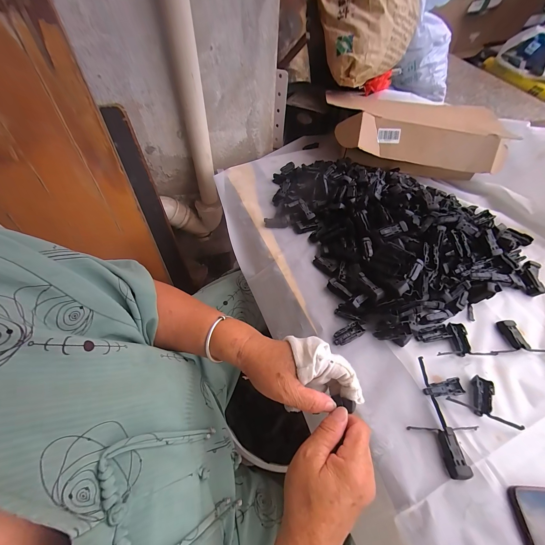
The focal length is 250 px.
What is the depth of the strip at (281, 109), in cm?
68.3
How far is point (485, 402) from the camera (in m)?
0.317
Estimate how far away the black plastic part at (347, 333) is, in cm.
36.6
